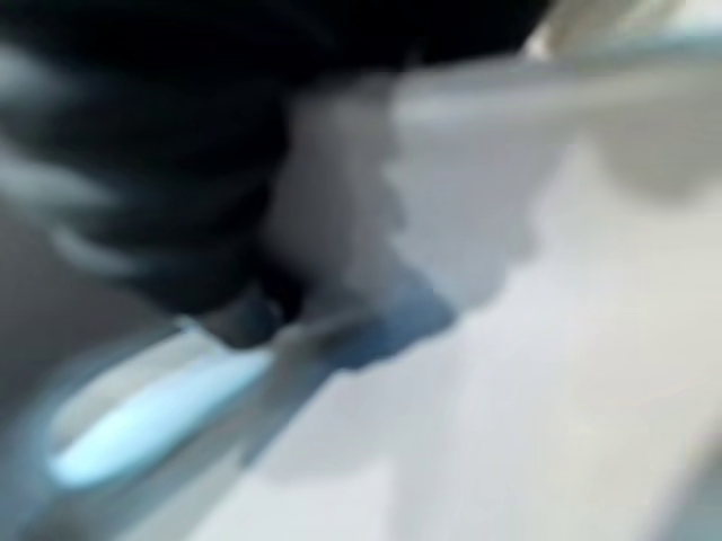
Q: What's the camera's distance to the surface at column 322, row 43? Use cm. Digits only.
A: 6.1
Q: Could you check if the surface at column 533, row 158 is closer to the camera than 10 centimeters?
A: Yes.
Q: What's the z-distance of the surface at column 359, row 148 from the camera? Use cm. Digits only.
A: 7.8
Q: Out of the surface at column 288, row 398 and the surface at column 450, row 114, which is closer in?
A: surface at column 450, row 114
